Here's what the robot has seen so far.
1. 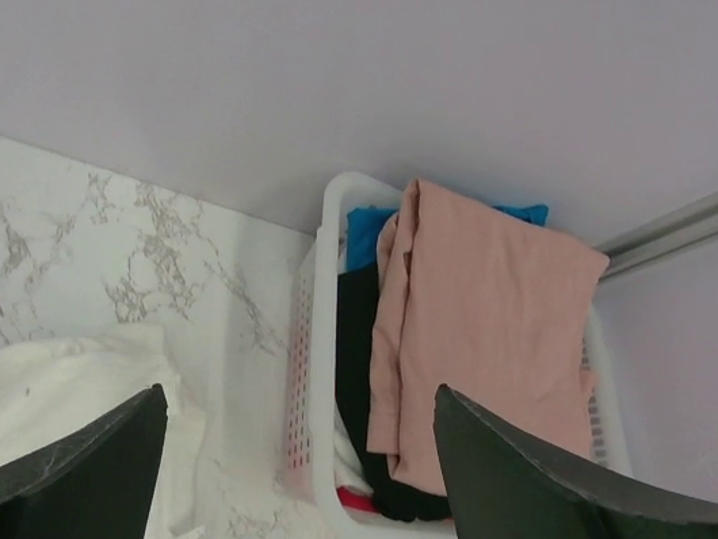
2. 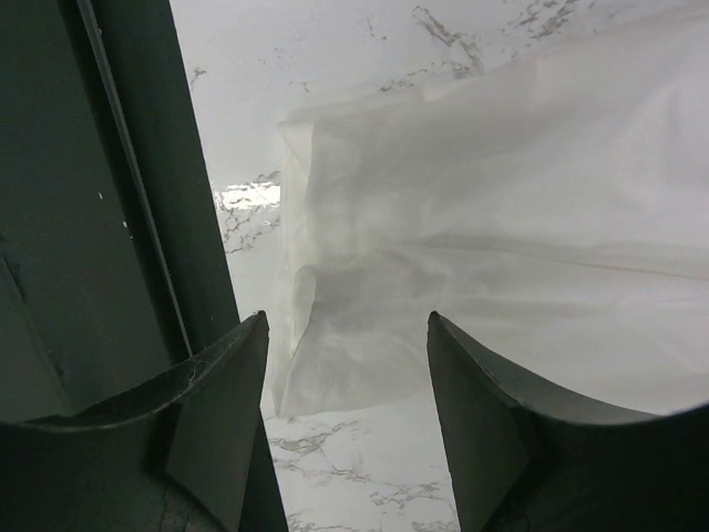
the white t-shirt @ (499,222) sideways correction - 67 mm right.
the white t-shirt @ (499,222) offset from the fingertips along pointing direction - 57 mm.
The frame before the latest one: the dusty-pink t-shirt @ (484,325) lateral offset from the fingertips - 141 mm right.
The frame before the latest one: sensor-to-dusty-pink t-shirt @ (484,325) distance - 406 mm.
